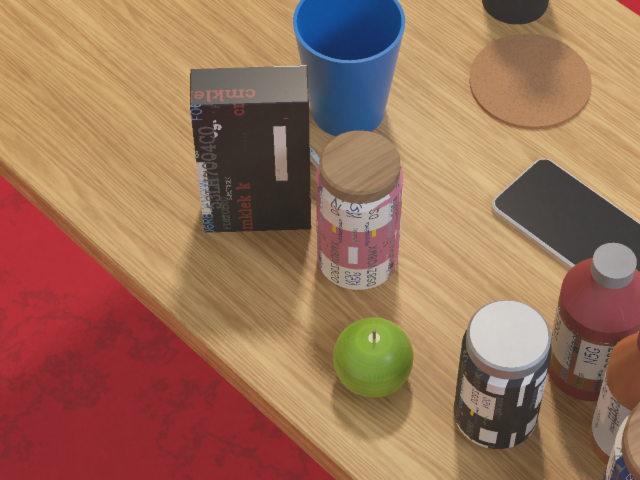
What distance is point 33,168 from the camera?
4.408ft

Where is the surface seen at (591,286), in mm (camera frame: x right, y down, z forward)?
(190, 33, 1128)

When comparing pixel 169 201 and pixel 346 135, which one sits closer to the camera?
pixel 346 135

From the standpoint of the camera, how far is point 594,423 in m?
1.174

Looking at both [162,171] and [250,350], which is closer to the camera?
[250,350]

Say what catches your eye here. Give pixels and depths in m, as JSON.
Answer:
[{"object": "jar", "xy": [358, 209], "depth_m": 1.180}, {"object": "box", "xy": [252, 147], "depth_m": 1.215}]

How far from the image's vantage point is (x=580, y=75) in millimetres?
1392

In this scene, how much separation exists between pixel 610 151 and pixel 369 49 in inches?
8.63

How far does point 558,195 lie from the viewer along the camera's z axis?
1.314 metres

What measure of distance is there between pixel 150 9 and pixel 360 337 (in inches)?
16.64

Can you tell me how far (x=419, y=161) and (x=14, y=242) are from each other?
0.910 meters

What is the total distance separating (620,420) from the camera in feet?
3.694

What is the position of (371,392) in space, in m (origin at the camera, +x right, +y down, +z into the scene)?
(0.038, 0.112, 1.188)

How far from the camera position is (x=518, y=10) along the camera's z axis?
1.417 meters

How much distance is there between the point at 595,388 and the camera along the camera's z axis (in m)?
1.198

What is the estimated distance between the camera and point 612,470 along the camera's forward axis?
106.3cm

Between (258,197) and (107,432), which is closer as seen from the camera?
(258,197)

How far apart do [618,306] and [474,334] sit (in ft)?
0.343
